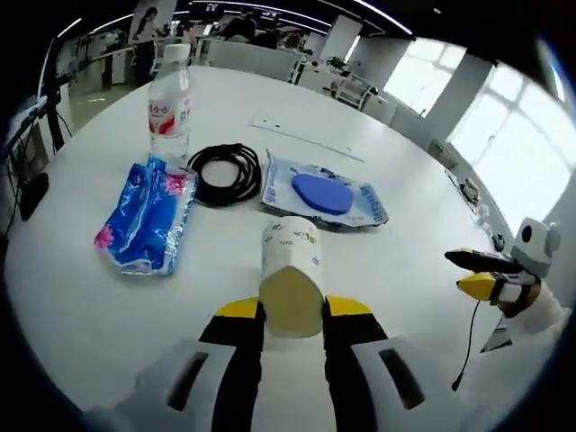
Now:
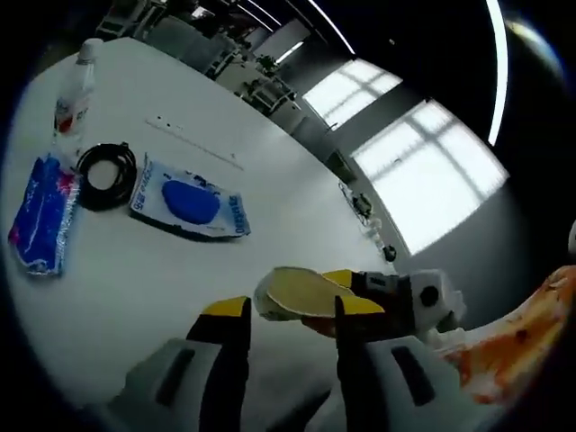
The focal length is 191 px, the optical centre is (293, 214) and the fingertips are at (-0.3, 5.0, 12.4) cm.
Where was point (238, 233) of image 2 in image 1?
[376, 222]
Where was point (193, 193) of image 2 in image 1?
[325, 184]
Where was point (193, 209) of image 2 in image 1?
[329, 200]
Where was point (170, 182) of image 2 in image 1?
[298, 175]
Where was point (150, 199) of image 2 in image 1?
[282, 192]
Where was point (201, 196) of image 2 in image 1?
[332, 188]
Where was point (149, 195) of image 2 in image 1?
[280, 189]
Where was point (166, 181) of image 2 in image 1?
[293, 175]
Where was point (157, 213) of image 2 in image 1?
[291, 206]
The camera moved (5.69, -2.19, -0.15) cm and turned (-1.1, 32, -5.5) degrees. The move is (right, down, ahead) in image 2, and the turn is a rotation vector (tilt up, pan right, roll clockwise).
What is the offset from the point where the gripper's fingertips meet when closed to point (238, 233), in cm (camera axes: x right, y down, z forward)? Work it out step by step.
Match in image 1: (376, 222)
Lens distortion: too large to triangulate
Depth ≈ 32.1 cm
Right of the camera ≈ -9.7 cm
Down from the camera ≈ 3.3 cm
From the fingertips = (right, down, depth) - fingertips = (-9.7, 3.3, 32.1) - (-0.3, 5.0, 12.4) = (-9.4, -1.7, 19.7) cm
Between the fingers? no
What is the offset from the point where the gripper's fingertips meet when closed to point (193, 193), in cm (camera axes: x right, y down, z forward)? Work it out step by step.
Match in image 1: (325, 184)
Lens distortion: too large to triangulate
Depth ≈ 29.5 cm
Right of the camera ≈ -17.2 cm
Down from the camera ≈ -3.7 cm
From the fingertips = (right, down, depth) - fingertips = (-17.2, -3.7, 29.5) - (-0.3, 5.0, 12.4) = (-16.9, -8.7, 17.1) cm
Between the fingers? no
